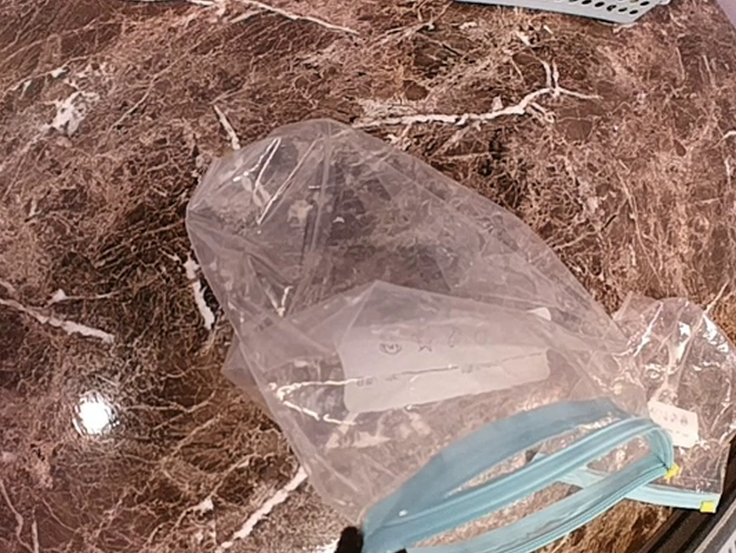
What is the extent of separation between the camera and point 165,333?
0.232m

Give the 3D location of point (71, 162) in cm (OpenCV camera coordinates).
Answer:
(-17.2, -6.8, 23.4)

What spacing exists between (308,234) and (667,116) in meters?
0.332

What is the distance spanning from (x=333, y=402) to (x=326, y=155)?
137 millimetres

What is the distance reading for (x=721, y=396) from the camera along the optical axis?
292 mm

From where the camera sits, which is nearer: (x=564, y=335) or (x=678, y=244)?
(x=564, y=335)

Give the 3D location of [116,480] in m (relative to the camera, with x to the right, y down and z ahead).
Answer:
(-0.135, 0.108, 0.213)

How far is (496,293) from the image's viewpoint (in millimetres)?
273

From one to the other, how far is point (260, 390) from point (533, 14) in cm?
34.2

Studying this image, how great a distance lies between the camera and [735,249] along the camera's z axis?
34.2cm

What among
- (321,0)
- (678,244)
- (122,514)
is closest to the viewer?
(122,514)

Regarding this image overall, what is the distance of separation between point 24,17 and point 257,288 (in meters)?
0.264

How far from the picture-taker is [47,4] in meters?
0.242

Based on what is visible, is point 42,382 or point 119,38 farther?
point 119,38

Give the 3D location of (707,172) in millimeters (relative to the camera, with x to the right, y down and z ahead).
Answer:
(309, -97, 348)

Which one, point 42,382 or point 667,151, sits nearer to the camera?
point 42,382

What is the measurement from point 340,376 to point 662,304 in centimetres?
24.1

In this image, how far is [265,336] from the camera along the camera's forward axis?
0.793ft

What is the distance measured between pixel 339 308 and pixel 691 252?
291mm

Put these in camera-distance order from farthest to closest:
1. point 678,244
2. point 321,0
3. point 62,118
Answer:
1. point 678,244
2. point 321,0
3. point 62,118

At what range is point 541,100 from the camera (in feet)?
1.021

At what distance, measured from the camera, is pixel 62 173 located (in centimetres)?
23.1

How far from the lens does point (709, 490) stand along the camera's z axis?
279 millimetres
